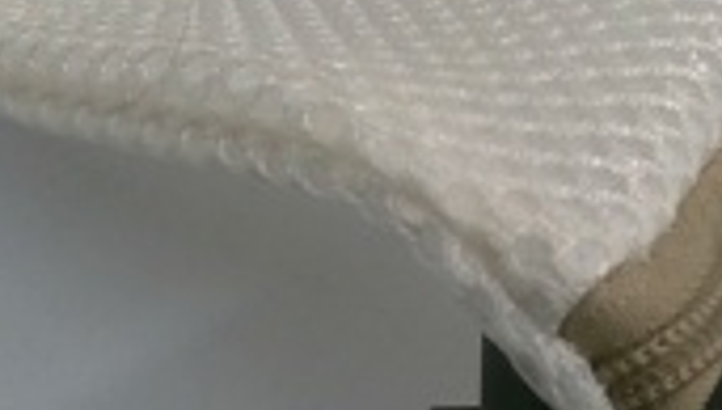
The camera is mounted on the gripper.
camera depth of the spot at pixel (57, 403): 0.127m
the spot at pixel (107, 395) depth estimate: 0.129m
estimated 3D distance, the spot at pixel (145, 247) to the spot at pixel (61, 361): 0.021m
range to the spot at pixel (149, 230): 0.144m
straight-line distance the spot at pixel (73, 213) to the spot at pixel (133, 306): 0.017m
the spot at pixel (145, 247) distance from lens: 0.142m
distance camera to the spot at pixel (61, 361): 0.130m
